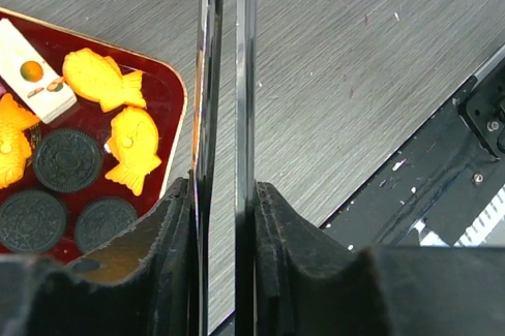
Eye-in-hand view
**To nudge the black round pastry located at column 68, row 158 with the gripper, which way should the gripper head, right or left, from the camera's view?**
left

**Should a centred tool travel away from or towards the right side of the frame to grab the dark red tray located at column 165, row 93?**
away from

